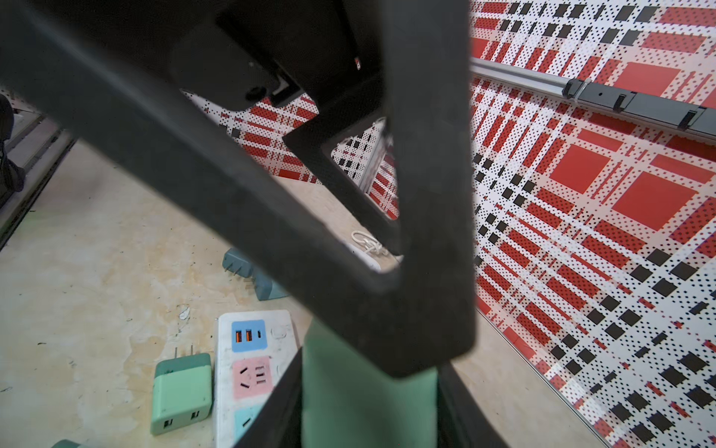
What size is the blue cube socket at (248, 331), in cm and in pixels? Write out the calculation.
Real size: about 3.1 cm
Edge pixels: (247, 320), (250, 350)
Size in the image = sqrt((250 - 247)^2 + (350 - 320)^2) = 30 px
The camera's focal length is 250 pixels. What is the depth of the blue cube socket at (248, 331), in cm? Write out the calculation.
Depth = focal length * real size / size in the image = 250 * 3.1 / 30 = 25.8 cm
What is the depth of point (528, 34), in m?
0.569
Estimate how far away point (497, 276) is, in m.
0.609
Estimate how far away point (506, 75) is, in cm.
57.4
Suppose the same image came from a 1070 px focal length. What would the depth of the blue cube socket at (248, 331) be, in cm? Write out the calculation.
Depth = focal length * real size / size in the image = 1070 * 3.1 / 30 = 110.6 cm
